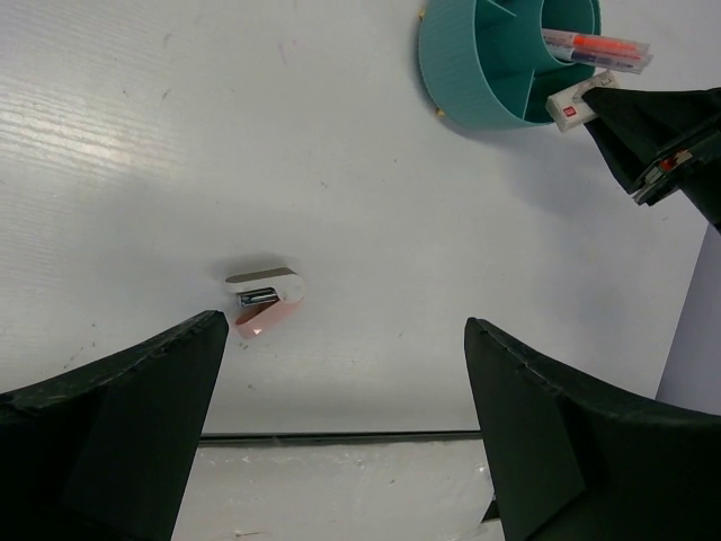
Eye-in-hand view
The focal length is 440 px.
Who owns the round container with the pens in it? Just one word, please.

Unknown

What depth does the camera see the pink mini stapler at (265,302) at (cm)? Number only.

37.3

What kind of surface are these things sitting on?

A scuffed white tabletop

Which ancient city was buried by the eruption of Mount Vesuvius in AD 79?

Pompeii was buried by the eruption of Mount Vesuvius in AD 79.

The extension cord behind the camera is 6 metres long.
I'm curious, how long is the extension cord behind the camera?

The extension cord is 6 metres long.

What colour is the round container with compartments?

Teal

